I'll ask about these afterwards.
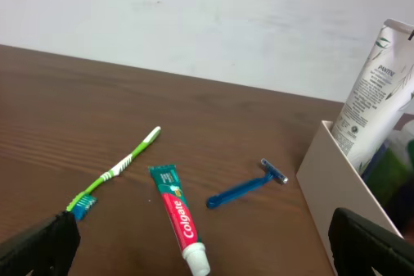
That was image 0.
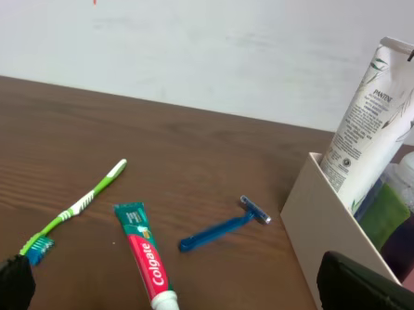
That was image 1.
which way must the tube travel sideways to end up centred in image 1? right
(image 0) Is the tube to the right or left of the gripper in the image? right
